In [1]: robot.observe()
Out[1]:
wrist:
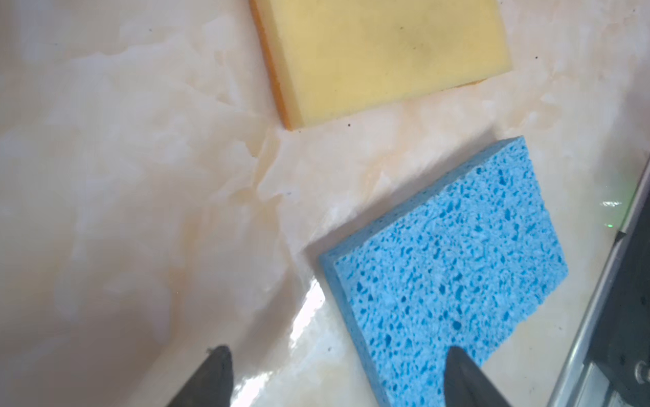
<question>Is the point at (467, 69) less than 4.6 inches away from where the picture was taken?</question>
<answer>no</answer>
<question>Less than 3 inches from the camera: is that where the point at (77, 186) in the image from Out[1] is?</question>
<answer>no</answer>
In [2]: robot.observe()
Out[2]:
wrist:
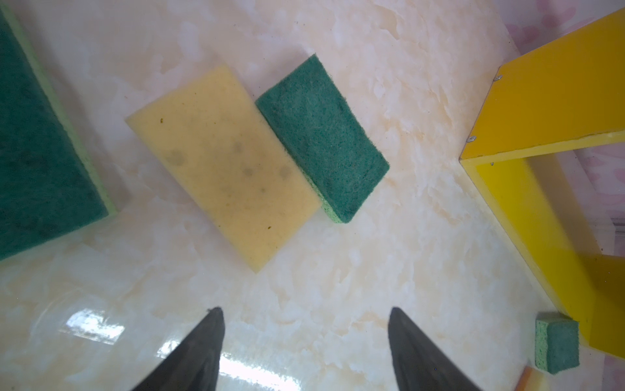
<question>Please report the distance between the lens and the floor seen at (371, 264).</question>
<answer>around 8.6 inches</answer>
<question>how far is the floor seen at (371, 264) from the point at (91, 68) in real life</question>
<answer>around 9.9 inches</answer>
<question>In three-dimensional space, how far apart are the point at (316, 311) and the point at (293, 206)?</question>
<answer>around 3.6 inches</answer>
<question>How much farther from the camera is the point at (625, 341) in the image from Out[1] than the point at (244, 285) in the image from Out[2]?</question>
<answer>1.9 inches</answer>
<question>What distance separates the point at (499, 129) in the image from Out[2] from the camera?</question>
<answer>around 10.7 inches</answer>
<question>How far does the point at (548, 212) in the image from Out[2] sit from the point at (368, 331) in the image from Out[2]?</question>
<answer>around 15.9 inches</answer>
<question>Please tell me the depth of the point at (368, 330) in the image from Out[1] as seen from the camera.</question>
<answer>around 5.4 inches</answer>
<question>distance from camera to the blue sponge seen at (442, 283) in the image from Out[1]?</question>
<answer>around 6.0 inches</answer>
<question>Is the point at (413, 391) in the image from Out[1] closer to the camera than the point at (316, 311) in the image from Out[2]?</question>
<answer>yes</answer>
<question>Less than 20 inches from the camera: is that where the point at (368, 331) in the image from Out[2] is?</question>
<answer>yes</answer>
